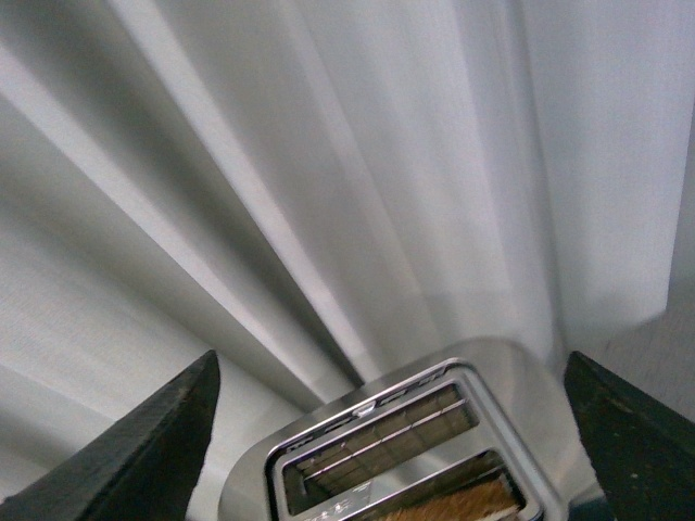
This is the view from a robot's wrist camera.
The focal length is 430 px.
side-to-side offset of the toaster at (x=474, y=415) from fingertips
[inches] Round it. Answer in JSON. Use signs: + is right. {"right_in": 3}
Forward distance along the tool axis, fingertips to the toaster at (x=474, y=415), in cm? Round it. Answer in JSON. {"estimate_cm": 12}
